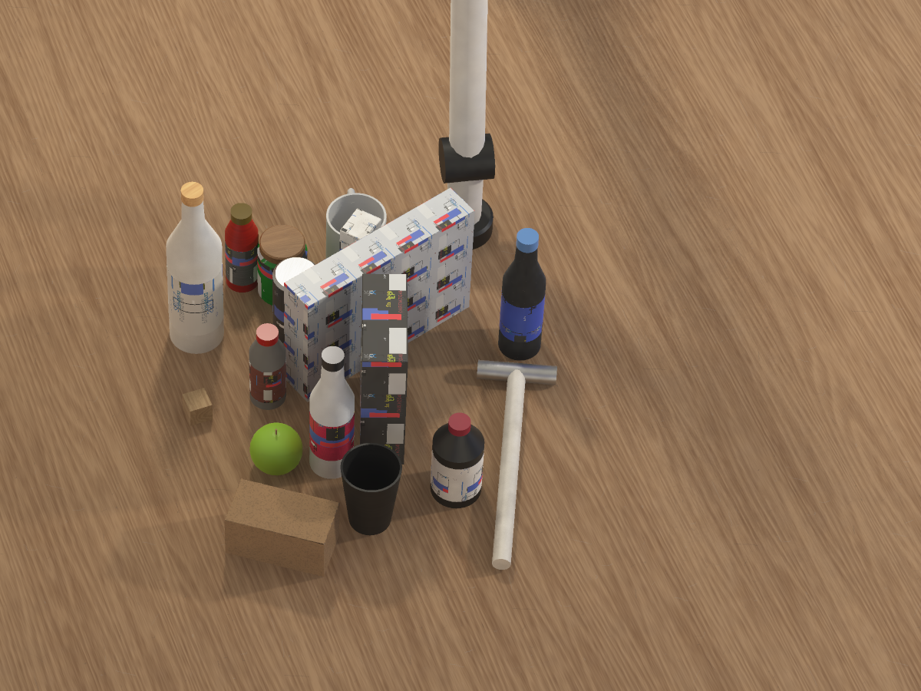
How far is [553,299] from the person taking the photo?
510.9 centimetres

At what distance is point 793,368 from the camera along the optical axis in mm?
5047

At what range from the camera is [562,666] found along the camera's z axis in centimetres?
471.7

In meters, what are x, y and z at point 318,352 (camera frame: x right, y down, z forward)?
(-0.193, 0.009, 4.909)

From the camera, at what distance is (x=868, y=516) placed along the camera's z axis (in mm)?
4889

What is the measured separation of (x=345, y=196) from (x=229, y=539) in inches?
22.45

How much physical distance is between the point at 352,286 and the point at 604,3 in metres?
0.846

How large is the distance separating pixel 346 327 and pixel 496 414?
9.63 inches

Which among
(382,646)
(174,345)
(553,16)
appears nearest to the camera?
(382,646)

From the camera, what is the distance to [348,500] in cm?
479.1

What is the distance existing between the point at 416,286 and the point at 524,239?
0.184 metres

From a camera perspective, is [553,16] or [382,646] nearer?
[382,646]

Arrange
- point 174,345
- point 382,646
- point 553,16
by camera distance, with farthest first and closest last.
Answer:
point 553,16
point 174,345
point 382,646

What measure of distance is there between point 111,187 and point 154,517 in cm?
59.5

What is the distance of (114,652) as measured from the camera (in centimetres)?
470.5

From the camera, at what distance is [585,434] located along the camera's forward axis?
195.27 inches

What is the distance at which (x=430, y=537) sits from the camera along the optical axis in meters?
4.840

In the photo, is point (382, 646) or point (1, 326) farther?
point (1, 326)

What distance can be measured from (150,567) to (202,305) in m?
0.385

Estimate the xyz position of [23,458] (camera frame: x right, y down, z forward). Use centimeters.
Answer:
(-59.3, 15.4, 489.8)

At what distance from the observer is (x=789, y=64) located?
541.5cm

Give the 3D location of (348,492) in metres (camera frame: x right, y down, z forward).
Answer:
(-0.148, 0.194, 4.770)
